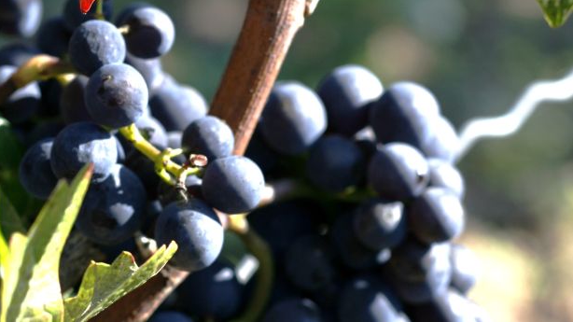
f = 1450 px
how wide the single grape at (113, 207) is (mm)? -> 15 mm.
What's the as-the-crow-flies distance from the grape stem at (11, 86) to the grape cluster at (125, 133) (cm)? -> 2.6 cm.
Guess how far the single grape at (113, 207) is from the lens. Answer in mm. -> 279 mm.
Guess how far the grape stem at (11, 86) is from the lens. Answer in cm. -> 28.6 cm.
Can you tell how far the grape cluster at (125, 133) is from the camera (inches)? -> 10.9 in.
